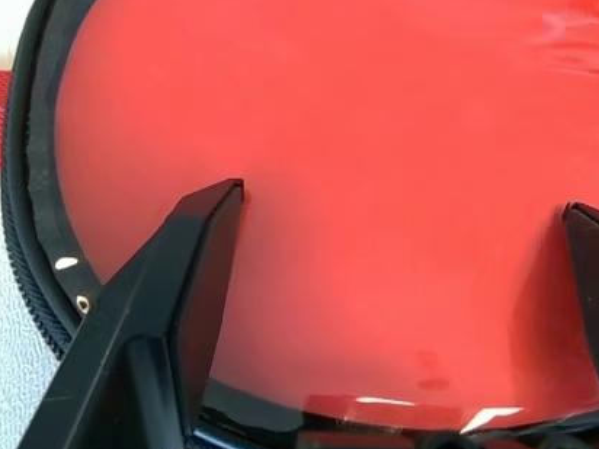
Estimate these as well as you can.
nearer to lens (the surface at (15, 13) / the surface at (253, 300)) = surface at (253, 300)
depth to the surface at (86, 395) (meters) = 0.073
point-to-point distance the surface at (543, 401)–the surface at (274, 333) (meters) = 0.059
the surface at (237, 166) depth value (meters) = 0.138
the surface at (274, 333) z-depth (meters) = 0.125
